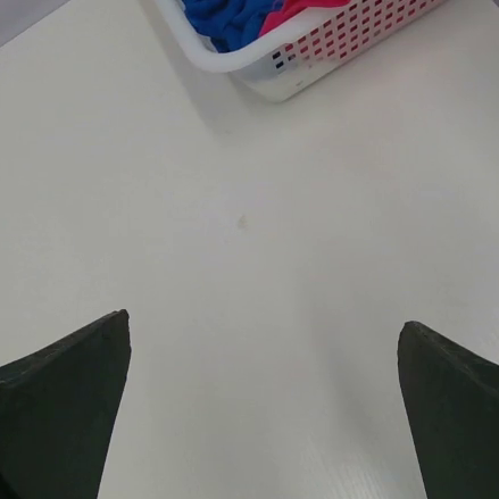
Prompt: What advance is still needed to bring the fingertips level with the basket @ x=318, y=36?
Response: 27.5 cm

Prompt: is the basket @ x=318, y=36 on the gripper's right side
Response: yes

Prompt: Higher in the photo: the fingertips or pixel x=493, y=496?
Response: the fingertips

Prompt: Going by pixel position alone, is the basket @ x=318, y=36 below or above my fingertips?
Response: above

